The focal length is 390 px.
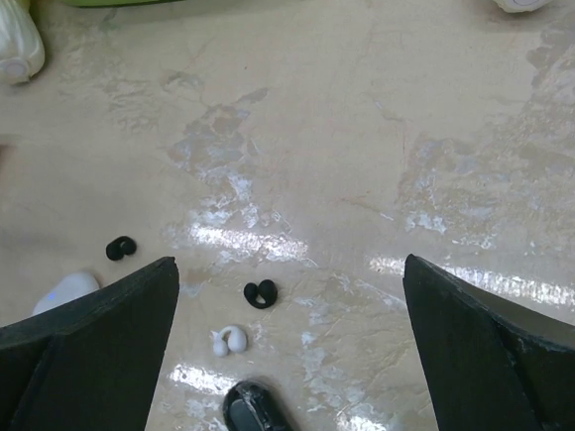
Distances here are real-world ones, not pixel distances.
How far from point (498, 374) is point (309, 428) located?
0.767 ft

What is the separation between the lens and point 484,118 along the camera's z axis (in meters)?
0.302

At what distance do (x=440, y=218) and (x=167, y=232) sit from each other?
0.236 metres

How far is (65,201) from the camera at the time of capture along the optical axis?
15.99 inches

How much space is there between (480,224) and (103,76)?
1.371 feet

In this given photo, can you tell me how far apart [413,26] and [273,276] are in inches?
9.92

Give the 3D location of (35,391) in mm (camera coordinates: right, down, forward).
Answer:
(-44, 31, 67)

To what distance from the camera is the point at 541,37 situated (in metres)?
0.306

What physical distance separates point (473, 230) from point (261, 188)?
0.569ft

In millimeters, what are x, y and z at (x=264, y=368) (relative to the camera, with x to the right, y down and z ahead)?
(-18, 118, 299)

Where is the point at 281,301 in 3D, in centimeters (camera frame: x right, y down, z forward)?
(-0.5, 6.8, 31.0)

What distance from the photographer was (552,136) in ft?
0.930

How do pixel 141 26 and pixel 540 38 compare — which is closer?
pixel 540 38

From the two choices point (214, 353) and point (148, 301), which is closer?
point (148, 301)

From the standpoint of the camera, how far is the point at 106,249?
0.358 meters

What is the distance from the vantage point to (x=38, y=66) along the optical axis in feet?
1.509

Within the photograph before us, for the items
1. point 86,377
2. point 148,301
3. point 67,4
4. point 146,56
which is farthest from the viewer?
point 67,4

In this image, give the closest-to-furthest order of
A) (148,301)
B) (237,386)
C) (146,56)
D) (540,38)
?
1. (148,301)
2. (237,386)
3. (540,38)
4. (146,56)

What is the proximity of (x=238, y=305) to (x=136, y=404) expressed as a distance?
211 millimetres

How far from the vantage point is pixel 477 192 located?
28.8 centimetres

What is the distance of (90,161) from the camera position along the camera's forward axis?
41.1 cm

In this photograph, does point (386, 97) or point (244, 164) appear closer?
point (386, 97)

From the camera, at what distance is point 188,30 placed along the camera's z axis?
42.3cm
